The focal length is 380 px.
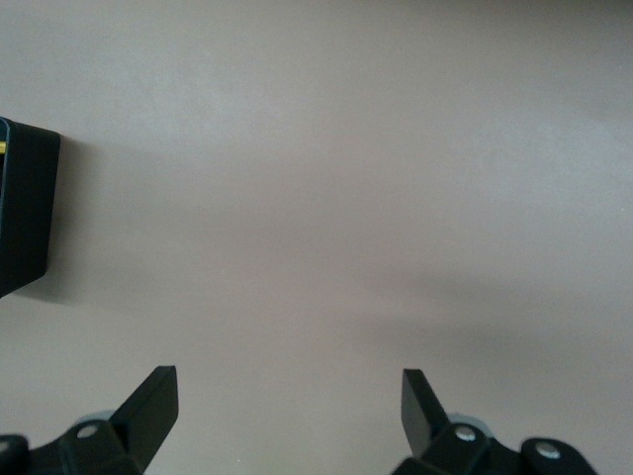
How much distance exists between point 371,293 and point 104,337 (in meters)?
0.43

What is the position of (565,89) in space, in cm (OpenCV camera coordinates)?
(33.8, -20.5, 52.1)

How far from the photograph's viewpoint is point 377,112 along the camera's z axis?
0.53 meters

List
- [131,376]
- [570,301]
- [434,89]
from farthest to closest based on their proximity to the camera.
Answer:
[131,376] → [570,301] → [434,89]

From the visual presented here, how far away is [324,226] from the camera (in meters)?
0.56

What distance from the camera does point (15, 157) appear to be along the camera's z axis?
0.47 meters

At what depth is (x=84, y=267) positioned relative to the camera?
58.3 centimetres

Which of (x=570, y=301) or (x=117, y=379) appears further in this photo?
(x=117, y=379)

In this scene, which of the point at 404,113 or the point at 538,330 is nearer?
the point at 404,113

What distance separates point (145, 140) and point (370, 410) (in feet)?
1.76

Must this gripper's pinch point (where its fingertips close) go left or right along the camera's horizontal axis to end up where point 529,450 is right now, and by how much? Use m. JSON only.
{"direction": "right", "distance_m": 0.064}

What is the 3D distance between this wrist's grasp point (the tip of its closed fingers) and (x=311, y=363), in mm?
455

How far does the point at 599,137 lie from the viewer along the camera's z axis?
1.739 ft

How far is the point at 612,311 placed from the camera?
57.1 cm

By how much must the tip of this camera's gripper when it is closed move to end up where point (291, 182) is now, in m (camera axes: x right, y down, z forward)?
(-0.029, -0.141, 0.389)

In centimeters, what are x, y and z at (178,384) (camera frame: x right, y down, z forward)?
(-22.5, 23.3, 61.0)

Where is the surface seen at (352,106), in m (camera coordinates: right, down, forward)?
(0.047, -0.185, 0.533)

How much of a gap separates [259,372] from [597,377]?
0.53 metres

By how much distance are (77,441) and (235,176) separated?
478 mm

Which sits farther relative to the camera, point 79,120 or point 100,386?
point 100,386

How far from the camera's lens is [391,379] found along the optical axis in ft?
1.96

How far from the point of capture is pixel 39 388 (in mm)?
619

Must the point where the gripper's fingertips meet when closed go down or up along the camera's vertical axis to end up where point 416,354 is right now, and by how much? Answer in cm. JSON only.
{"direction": "down", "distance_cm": 11.9}

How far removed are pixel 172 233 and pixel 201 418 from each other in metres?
0.31

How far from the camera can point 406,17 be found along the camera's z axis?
20.13 inches

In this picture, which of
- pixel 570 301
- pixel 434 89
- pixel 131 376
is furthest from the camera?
pixel 131 376

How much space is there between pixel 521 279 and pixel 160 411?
1.840 feet
